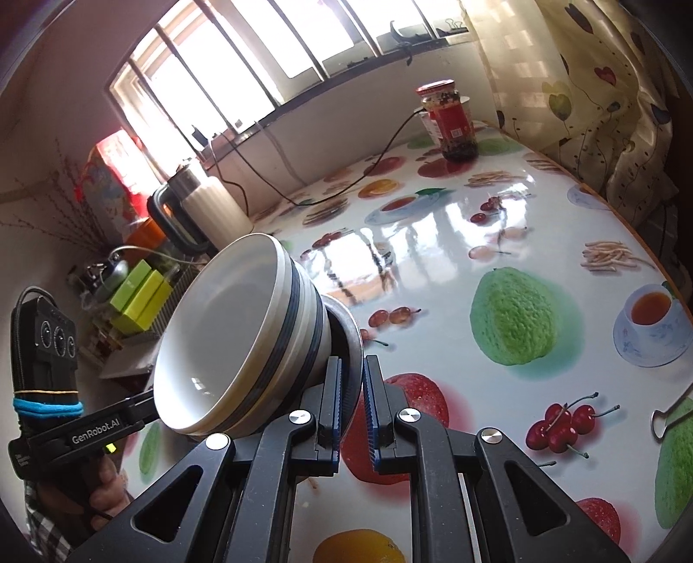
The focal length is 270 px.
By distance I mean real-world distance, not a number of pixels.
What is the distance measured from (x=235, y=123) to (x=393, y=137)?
0.42 metres

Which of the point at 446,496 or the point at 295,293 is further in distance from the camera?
the point at 295,293

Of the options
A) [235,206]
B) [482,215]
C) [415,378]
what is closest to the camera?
[415,378]

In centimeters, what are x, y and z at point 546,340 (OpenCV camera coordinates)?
(13.9, 3.2, 14.4)

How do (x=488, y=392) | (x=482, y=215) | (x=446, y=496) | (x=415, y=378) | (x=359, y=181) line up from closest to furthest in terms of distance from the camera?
(x=446, y=496) < (x=488, y=392) < (x=415, y=378) < (x=482, y=215) < (x=359, y=181)

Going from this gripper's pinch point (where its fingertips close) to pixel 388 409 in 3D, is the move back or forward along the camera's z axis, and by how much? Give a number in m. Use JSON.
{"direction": "back", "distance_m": 0.049}

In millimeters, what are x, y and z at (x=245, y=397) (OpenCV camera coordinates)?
(-35, 36, 83)

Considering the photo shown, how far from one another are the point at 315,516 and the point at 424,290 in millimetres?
207

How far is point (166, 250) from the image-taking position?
626 millimetres

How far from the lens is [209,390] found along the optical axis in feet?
0.44

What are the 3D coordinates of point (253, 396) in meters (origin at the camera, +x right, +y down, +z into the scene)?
(-0.033, 0.036, 0.085)

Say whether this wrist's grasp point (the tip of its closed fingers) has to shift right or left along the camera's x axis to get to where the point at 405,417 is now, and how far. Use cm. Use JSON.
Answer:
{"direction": "right", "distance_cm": 1.7}

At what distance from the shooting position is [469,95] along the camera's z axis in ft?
1.44

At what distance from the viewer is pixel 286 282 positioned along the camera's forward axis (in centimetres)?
9.8

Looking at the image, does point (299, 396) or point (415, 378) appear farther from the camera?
point (415, 378)

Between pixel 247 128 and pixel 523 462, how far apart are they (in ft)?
2.50

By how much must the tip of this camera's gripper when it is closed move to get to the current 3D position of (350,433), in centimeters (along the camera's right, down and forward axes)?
(0.2, 6.5, 4.7)

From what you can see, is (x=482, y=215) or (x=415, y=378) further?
(x=482, y=215)

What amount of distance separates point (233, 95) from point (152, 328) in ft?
2.01

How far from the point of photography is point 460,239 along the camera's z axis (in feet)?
0.83

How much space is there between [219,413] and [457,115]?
1.459ft

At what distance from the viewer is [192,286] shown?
0.520 ft

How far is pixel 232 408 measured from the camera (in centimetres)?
8.1

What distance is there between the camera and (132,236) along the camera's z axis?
0.56 meters

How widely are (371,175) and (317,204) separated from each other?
4.89 inches

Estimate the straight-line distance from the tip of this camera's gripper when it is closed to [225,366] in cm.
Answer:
7.7

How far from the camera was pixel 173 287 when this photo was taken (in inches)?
23.92
